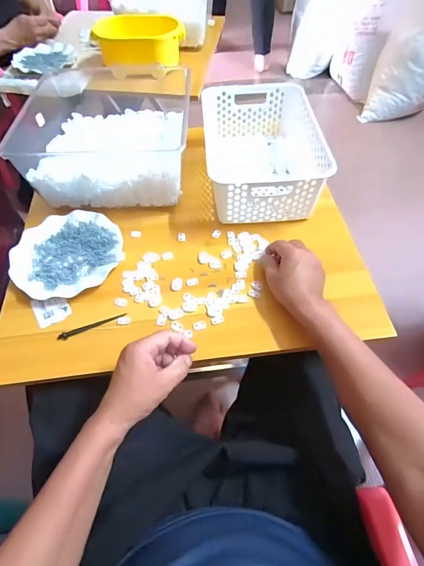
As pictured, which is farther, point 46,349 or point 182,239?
point 182,239

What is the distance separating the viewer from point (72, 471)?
336 millimetres

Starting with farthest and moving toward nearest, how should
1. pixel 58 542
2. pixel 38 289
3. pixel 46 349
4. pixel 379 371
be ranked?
pixel 38 289 > pixel 46 349 > pixel 379 371 > pixel 58 542

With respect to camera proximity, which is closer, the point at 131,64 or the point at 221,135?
the point at 221,135

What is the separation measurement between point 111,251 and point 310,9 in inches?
75.79

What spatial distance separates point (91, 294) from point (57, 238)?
0.467ft

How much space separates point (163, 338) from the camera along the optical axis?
0.413 metres

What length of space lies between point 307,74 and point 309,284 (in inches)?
75.09

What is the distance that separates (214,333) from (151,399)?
0.506 feet

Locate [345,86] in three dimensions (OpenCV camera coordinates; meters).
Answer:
(0.702, -1.033, 1.781)

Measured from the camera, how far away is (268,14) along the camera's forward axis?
1827 mm

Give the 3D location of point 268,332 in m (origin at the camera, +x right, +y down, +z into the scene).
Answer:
(0.085, 0.074, 0.503)

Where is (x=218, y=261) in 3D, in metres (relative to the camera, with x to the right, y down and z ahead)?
(0.012, -0.038, 0.582)

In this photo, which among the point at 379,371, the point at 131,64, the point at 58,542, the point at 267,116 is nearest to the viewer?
the point at 58,542

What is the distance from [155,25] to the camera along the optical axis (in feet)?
3.053

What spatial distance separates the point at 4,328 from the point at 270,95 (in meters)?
0.669

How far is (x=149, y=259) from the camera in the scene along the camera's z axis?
583 millimetres

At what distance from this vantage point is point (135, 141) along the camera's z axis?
71.9 centimetres

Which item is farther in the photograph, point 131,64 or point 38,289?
point 131,64

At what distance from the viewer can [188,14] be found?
100.3 cm

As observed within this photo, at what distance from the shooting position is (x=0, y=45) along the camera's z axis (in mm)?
1033

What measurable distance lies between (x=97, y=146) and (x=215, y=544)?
70.7cm

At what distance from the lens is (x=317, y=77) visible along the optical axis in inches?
74.97
